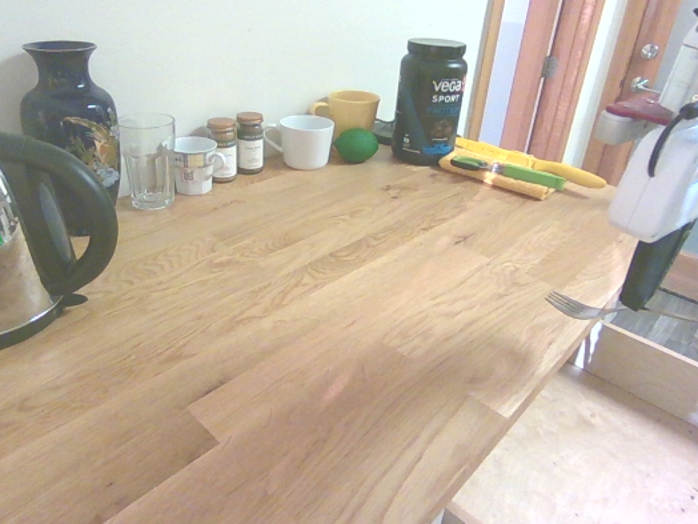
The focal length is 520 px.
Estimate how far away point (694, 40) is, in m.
0.374
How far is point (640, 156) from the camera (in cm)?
35.9
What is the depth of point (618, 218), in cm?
37.2
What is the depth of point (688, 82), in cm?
37.5
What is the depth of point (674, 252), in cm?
43.9
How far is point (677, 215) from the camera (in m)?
0.367
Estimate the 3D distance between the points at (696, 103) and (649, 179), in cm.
7.2
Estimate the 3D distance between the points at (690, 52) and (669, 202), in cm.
12.3
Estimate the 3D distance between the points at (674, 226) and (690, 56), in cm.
12.2
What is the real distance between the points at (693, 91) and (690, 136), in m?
0.044
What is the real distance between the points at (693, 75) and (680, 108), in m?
0.024
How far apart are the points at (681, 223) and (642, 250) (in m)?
0.064
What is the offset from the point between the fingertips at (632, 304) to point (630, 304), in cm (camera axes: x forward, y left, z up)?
-0.6, 0.5, 0.1
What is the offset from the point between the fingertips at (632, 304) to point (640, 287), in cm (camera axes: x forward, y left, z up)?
-1.9, 0.5, 1.9
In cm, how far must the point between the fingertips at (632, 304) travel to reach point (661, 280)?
3.4
